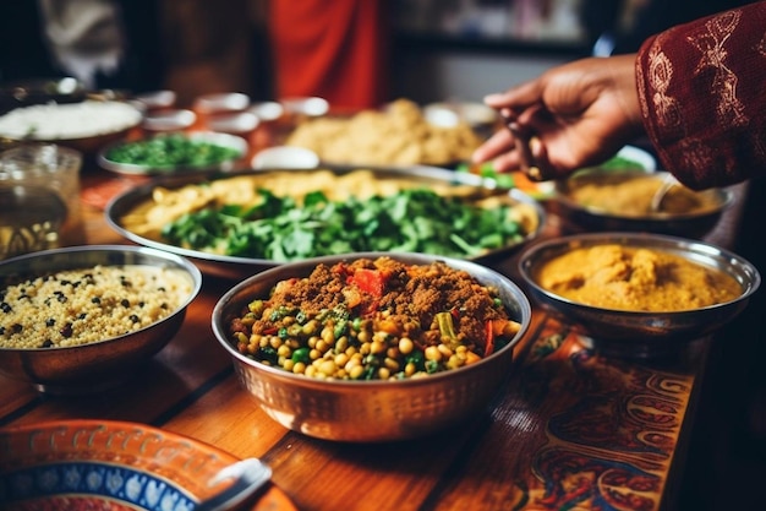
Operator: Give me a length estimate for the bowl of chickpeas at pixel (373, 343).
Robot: 0.192 m
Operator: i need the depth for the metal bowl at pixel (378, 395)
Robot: 0.608 m
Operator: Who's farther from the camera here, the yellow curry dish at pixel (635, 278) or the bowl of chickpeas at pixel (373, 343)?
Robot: the yellow curry dish
